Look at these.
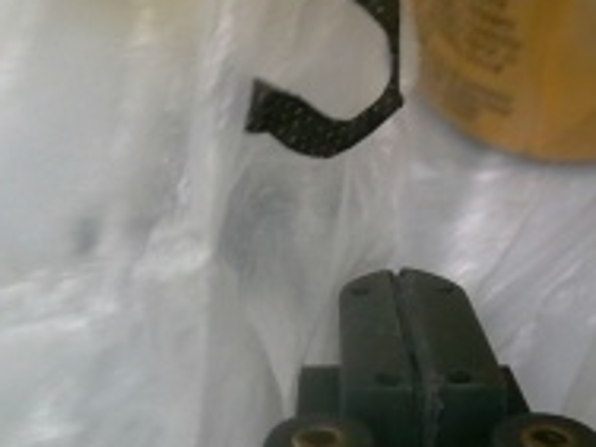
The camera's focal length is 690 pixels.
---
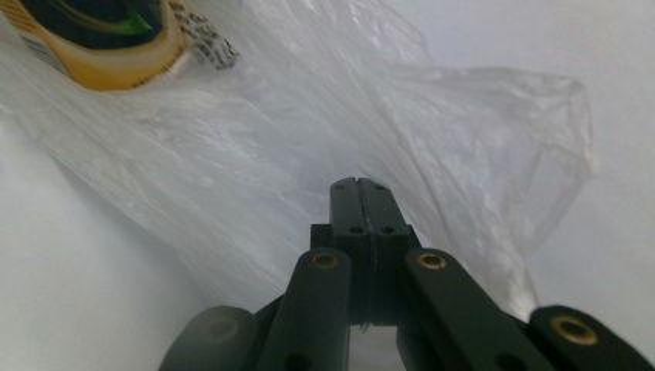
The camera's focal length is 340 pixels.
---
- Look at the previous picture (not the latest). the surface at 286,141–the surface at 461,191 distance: 0.035 meters.
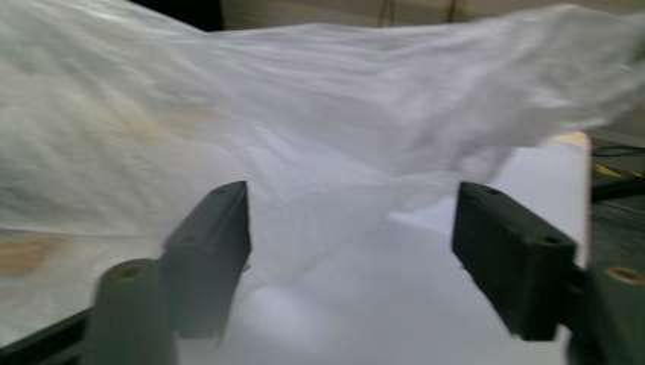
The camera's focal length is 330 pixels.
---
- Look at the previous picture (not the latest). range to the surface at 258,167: 0.151 meters.
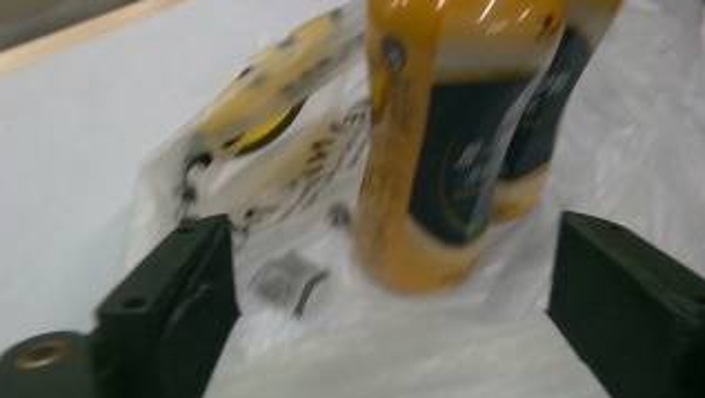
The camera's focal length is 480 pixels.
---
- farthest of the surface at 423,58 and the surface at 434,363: The surface at 434,363.
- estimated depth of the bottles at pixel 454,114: 0.148 meters.
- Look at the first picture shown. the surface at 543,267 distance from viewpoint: 0.132 meters.
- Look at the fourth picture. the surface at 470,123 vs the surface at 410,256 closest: The surface at 470,123.
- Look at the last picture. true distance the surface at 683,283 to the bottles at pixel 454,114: 0.087 meters.
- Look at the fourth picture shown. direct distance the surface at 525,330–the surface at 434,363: 0.045 meters.
